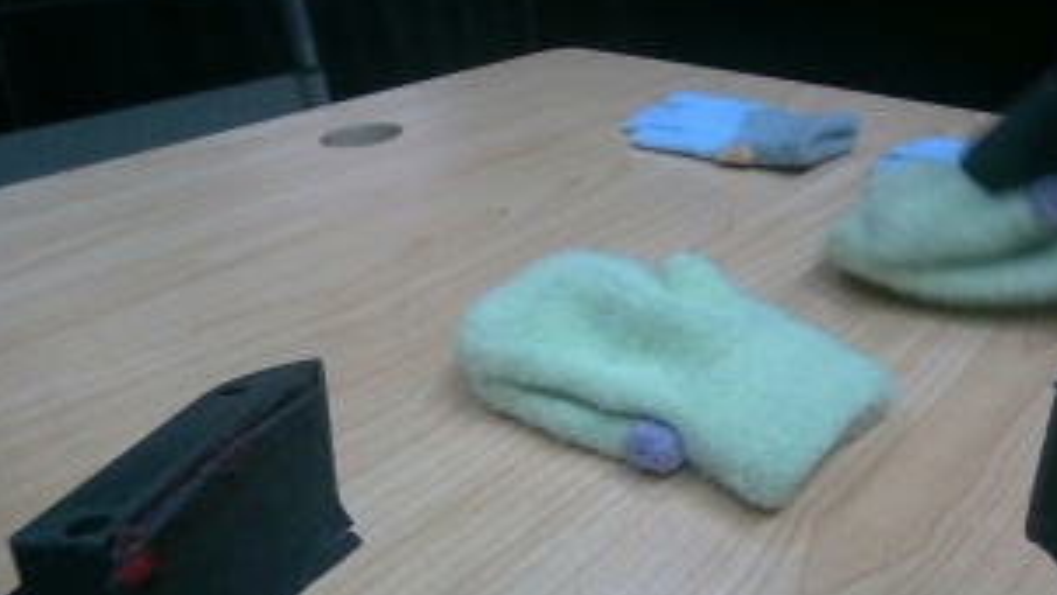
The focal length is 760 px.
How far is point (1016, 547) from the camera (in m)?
0.170
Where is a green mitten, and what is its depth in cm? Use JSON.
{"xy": [614, 348], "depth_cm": 21.3}
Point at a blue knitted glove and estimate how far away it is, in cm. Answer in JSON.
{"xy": [740, 134], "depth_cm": 39.3}
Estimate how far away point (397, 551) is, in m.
0.177
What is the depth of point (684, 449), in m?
0.191
